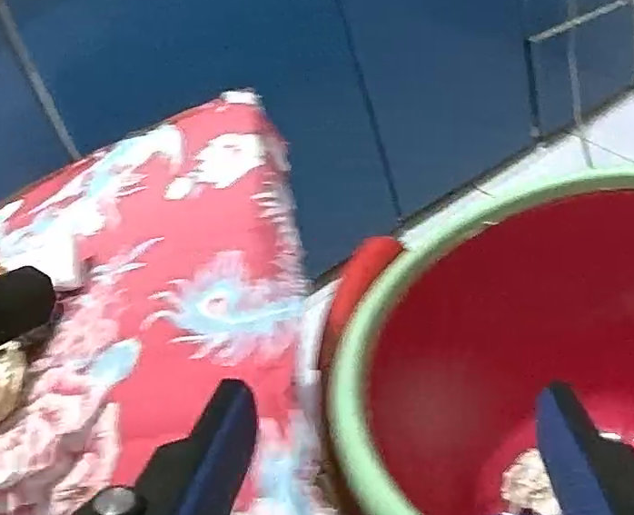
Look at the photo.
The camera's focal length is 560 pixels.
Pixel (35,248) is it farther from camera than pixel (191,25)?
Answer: Nope
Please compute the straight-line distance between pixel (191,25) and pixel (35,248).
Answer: 45.5 centimetres
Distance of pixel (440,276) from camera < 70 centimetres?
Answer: Yep
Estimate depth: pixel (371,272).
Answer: 38.7 centimetres
